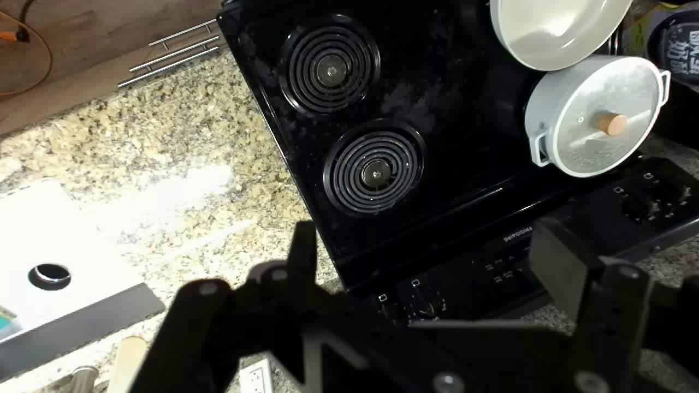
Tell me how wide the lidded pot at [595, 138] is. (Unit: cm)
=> 25.7 centimeters
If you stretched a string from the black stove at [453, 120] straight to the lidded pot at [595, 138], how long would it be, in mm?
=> 296 millimeters
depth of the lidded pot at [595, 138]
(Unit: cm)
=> 83.4 centimeters
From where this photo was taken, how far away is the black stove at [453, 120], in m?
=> 0.842 meters
